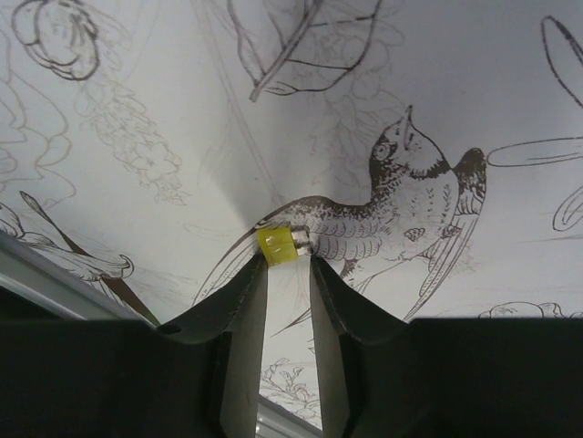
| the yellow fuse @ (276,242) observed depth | 14 centimeters |
